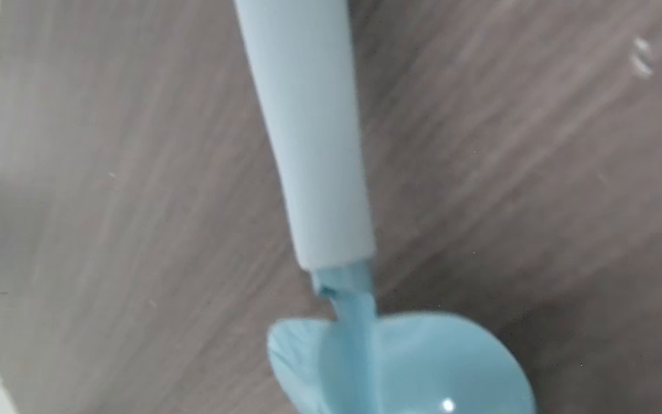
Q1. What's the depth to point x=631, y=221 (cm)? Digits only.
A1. 7.6

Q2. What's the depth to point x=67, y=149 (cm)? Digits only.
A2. 22.9

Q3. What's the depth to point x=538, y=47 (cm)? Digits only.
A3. 8.3

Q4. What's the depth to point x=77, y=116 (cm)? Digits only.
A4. 21.6

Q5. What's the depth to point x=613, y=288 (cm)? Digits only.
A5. 8.0

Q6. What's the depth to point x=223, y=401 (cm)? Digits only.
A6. 18.0

